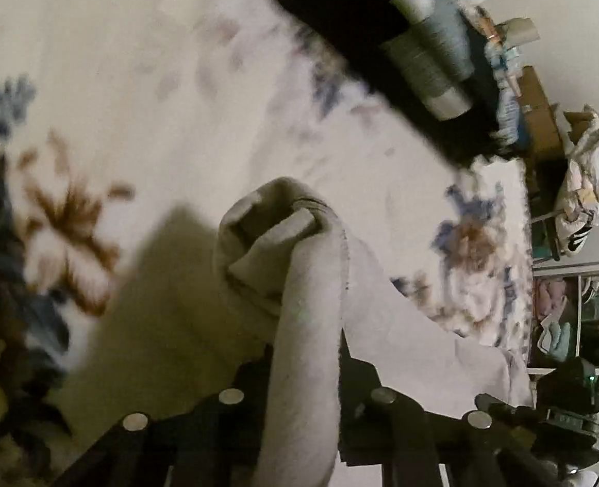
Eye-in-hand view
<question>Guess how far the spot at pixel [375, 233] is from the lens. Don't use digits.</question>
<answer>Twenty-three centimetres.</answer>
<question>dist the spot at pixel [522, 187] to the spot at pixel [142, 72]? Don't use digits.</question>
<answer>Seventy-one centimetres.</answer>
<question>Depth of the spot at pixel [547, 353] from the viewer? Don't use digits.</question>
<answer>One hundred eighty-one centimetres.</answer>
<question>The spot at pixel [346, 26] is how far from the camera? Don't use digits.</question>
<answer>Twenty-one centimetres.</answer>
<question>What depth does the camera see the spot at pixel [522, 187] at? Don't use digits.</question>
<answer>Fifty-five centimetres.</answer>
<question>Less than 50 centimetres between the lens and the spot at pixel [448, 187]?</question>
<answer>Yes.</answer>
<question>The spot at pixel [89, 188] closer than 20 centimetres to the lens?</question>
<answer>Yes.</answer>
